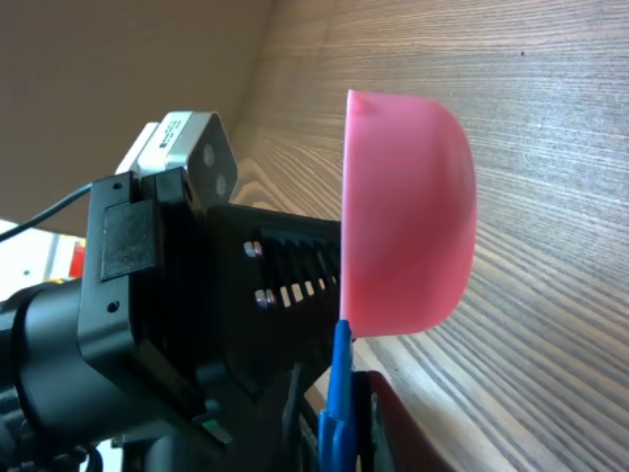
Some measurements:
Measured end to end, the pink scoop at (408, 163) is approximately 6.6 cm.
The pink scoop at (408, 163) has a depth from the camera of 10.7 cm.
